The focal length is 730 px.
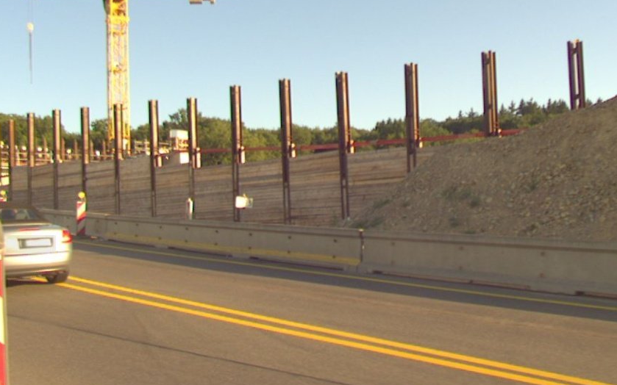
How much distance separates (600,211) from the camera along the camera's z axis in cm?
1524

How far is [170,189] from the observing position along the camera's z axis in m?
35.6

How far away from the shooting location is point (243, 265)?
16.0 meters

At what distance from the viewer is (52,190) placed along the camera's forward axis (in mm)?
42957

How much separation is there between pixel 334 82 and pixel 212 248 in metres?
12.4

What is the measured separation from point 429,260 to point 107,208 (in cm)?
2952

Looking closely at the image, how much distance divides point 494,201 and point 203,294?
8.98 m

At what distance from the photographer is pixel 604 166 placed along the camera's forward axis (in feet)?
54.2

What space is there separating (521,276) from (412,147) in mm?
15347

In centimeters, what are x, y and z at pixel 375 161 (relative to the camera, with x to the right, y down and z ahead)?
(252, -114, 2736)

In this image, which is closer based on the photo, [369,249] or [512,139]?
[369,249]

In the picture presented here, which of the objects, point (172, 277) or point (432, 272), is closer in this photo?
point (432, 272)

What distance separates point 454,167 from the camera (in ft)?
65.2

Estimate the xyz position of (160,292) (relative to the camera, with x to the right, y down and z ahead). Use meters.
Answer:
(-2.29, 1.51, 11.48)

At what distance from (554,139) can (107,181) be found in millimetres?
26931

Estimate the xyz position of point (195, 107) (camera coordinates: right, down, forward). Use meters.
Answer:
(-5.30, -3.93, 34.89)

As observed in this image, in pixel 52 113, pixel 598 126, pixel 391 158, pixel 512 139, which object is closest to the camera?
pixel 598 126

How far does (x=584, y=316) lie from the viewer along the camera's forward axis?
9.21 meters

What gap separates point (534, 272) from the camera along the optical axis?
11121 mm

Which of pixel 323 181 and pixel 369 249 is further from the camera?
pixel 323 181

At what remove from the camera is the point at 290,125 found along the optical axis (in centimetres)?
3058

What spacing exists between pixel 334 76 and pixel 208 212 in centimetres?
927

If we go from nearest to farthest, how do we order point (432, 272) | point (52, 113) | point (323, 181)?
point (432, 272) → point (323, 181) → point (52, 113)
